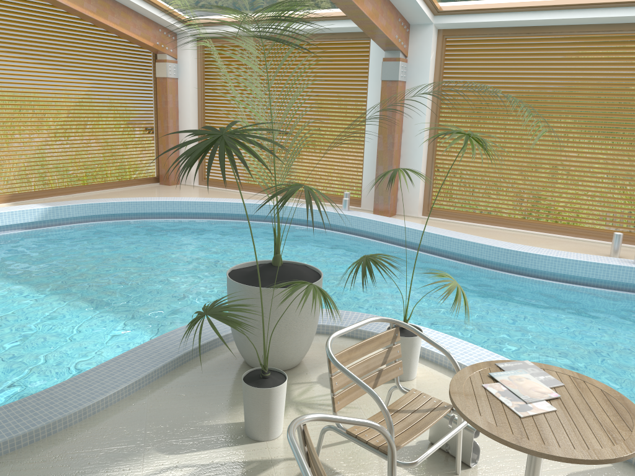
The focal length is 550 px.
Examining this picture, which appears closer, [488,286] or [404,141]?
[488,286]

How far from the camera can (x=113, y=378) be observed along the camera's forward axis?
341 cm

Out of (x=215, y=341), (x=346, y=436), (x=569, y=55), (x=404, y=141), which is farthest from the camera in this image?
(x=404, y=141)

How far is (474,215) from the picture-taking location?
895cm

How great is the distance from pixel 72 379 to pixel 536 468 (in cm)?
266

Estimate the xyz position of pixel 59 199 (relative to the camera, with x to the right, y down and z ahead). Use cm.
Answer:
(-448, -66, 955)

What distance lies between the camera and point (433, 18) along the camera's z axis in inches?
332

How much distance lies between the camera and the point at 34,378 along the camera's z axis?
13.3ft

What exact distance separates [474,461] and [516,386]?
35.3 inches

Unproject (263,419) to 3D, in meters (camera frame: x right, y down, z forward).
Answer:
(-0.29, 0.97, 2.93)

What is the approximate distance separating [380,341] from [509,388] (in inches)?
29.5

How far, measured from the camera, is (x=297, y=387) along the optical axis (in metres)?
3.56

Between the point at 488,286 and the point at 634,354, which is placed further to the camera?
the point at 488,286

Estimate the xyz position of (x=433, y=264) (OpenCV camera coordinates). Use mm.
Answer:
(1556, 363, 7399)

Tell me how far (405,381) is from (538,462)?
1.60 metres

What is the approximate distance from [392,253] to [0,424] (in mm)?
5776

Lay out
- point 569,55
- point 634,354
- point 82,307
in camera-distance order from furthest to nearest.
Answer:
1. point 569,55
2. point 82,307
3. point 634,354

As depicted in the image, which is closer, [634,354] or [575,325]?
[634,354]

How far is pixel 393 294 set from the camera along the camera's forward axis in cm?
616

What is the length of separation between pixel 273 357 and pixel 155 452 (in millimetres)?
1009

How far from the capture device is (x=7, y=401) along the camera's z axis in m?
3.73

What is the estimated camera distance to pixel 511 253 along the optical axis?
7036 millimetres

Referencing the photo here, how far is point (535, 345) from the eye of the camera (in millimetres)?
4963
